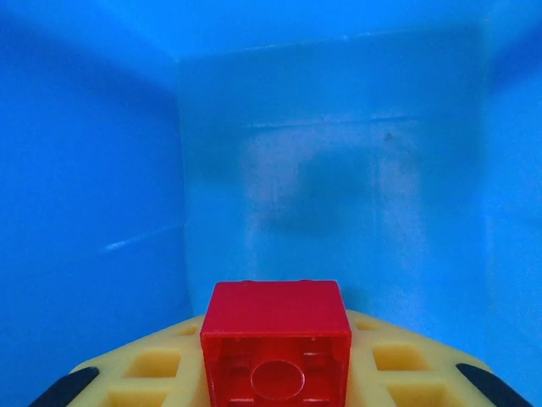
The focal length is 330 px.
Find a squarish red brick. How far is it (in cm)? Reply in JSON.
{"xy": [276, 326], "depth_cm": 6.8}
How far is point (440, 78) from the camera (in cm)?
12.4
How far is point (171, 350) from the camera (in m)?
0.071
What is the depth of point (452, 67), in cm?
12.3
